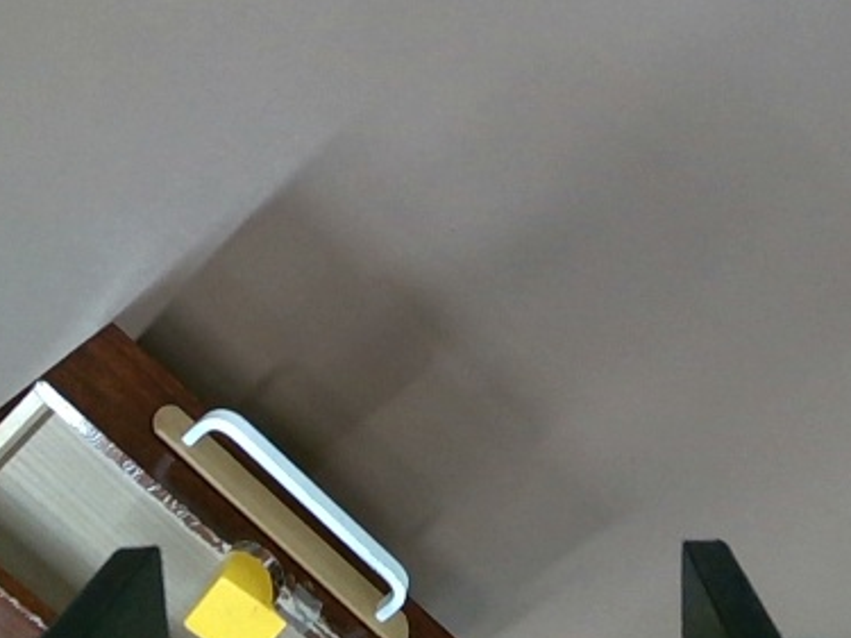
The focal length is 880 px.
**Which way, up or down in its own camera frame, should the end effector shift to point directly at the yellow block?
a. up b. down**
b

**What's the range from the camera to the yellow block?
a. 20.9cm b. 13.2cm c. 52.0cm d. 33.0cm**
c

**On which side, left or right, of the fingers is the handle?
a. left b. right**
a

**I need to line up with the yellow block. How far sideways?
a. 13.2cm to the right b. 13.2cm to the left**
b

